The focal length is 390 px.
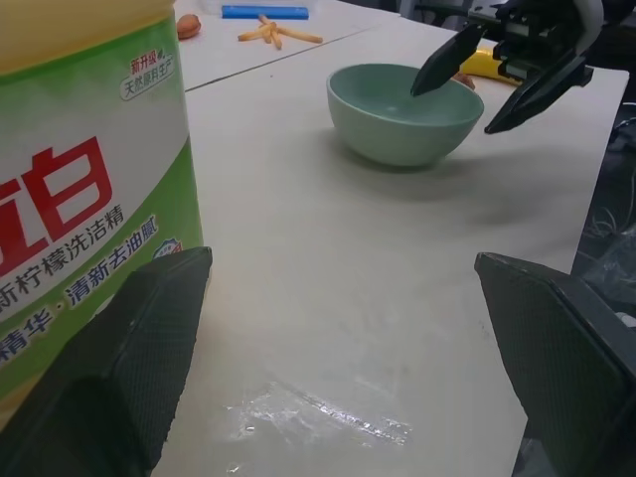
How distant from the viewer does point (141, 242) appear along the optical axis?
0.13 metres

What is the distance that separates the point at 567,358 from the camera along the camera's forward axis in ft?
0.22

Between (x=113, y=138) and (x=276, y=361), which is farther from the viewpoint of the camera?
(x=276, y=361)

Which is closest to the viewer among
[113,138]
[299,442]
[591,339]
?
[591,339]

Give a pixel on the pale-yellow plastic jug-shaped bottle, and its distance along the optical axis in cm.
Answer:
[90,199], 10.6 cm

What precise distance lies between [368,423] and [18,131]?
0.568 ft

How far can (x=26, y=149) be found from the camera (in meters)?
0.08

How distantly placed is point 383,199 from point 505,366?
235 mm

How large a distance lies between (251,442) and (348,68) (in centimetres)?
30.7

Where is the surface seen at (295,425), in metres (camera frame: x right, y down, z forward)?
(-0.009, 0.085, 0.180)

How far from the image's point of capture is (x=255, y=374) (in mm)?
197

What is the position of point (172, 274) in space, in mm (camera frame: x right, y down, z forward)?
(-28, 7, 77)

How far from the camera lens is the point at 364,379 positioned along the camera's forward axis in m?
0.20

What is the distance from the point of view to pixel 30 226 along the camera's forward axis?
9.1cm

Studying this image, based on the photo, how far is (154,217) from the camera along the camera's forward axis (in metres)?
0.13

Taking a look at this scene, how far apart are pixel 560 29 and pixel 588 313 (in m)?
0.27

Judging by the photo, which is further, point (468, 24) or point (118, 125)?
point (468, 24)

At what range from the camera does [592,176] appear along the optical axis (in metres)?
0.37
